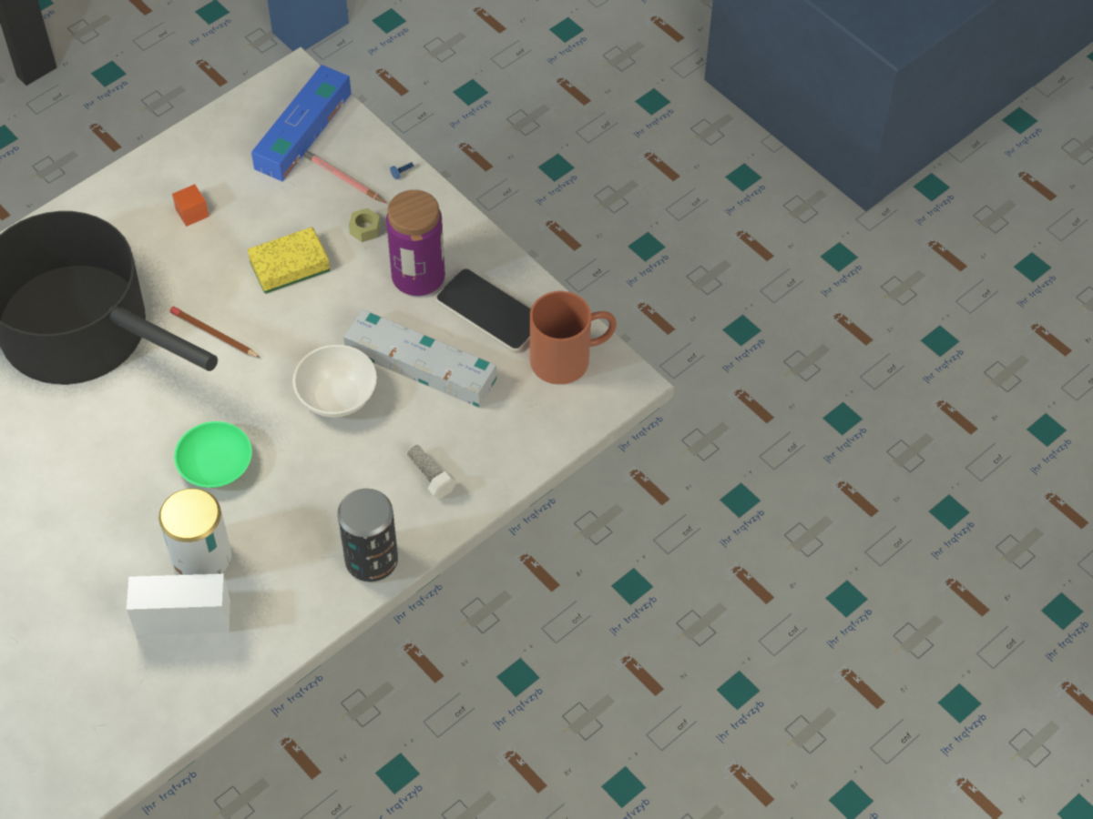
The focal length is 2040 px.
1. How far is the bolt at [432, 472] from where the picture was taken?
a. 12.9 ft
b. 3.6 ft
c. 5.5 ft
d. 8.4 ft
d
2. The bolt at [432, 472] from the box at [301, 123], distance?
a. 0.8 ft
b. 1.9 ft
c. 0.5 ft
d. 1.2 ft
b
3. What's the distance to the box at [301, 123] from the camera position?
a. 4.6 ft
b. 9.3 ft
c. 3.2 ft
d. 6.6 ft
b
